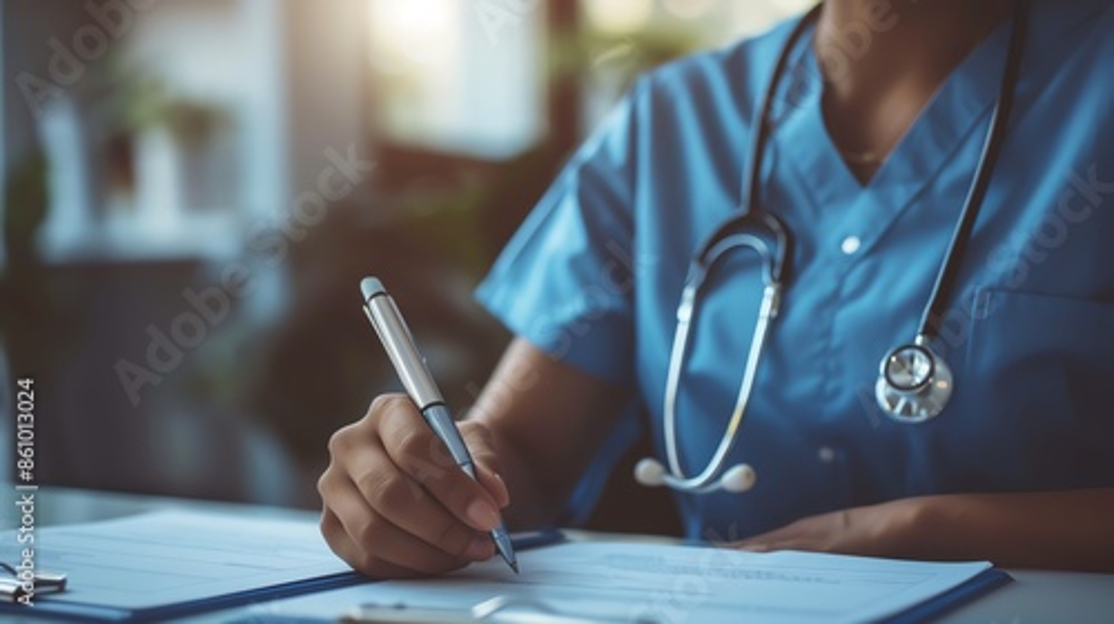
Prompt: For the spot at pixel (1097, 406) and the spot at pixel (593, 259), whose distance to the camera is larger?
Response: The spot at pixel (593, 259).

Prompt: At what distance from the camera does the silver pen at pixel (422, 388) appear? Answer in mm.
Response: About 929 mm.

Prompt: What's the range from the camera to the stethoscope chest piece at pixel (914, 384)? Answer in mm.
Response: The stethoscope chest piece at pixel (914, 384) sits about 1064 mm away.

